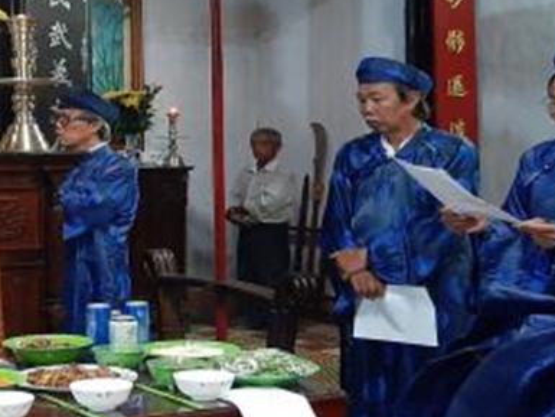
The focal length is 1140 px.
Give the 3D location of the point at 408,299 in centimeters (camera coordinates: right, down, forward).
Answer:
(39, 27, 350)

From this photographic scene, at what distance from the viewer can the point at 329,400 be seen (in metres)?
2.18

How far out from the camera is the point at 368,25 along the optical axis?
7.76m

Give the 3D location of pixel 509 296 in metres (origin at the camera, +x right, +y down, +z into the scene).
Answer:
(0.20, 0.07, 1.02)

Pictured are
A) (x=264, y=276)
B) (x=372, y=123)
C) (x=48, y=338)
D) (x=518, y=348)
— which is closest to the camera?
(x=518, y=348)

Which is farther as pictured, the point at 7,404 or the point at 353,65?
the point at 353,65

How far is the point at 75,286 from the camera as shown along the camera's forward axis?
3816mm

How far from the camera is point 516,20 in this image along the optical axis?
678 cm

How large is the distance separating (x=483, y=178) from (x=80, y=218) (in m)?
3.83

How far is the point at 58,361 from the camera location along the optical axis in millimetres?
2445

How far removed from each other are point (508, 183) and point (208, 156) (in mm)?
2407

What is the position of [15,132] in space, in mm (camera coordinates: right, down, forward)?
(-995, -288, 4236)

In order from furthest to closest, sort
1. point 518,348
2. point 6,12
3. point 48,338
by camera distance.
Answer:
point 6,12
point 48,338
point 518,348

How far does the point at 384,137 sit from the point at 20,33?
1702 mm

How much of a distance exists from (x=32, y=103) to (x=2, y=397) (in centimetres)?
280

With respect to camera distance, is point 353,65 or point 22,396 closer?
point 22,396

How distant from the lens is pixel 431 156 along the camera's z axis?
3569mm

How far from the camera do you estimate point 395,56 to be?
750cm

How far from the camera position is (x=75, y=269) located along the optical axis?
384cm

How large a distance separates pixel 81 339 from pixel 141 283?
2.15 metres

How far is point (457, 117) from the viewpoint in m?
6.93

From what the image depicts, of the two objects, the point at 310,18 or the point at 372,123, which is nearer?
the point at 372,123

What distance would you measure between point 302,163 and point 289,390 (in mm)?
6269
